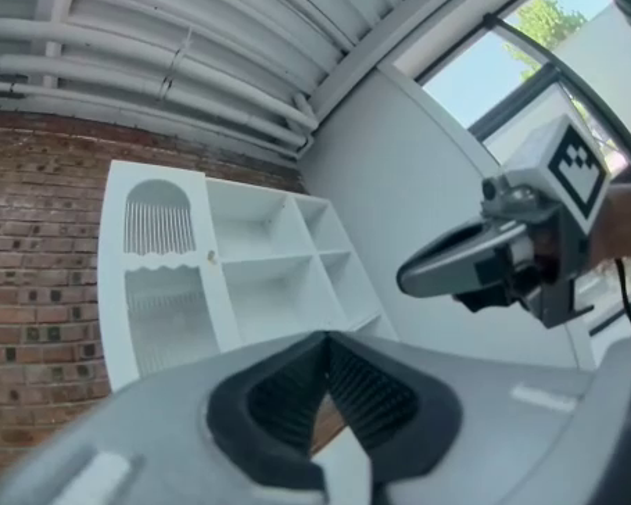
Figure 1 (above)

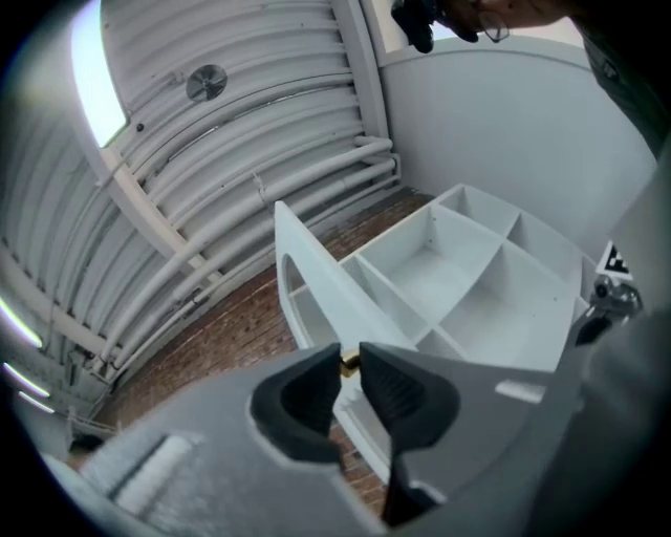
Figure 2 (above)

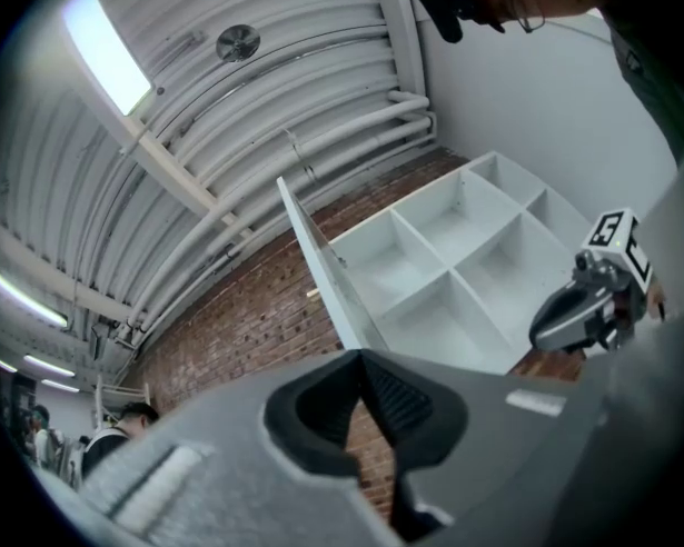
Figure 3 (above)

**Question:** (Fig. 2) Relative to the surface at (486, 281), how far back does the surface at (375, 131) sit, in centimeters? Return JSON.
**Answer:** {"estimate_cm": 56}

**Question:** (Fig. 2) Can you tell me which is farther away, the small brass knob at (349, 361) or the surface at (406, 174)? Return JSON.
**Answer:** {"estimate": "surface at (406, 174)"}

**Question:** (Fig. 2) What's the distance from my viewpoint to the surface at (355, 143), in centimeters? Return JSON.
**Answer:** {"estimate_cm": 124}

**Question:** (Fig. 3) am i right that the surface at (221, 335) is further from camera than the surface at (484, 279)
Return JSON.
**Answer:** {"estimate": true}

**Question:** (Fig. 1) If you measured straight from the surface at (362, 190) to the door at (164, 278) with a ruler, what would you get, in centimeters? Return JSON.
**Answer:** {"estimate_cm": 123}

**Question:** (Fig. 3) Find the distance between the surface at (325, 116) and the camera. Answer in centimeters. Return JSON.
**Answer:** {"estimate_cm": 99}

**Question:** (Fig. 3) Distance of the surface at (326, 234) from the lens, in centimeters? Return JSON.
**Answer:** {"estimate_cm": 110}

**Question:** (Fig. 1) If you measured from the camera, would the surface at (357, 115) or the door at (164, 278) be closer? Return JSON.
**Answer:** {"estimate": "door at (164, 278)"}

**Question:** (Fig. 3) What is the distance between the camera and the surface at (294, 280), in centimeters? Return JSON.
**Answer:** {"estimate_cm": 103}

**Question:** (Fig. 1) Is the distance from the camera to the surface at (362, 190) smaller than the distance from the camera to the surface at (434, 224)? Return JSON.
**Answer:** {"estimate": false}

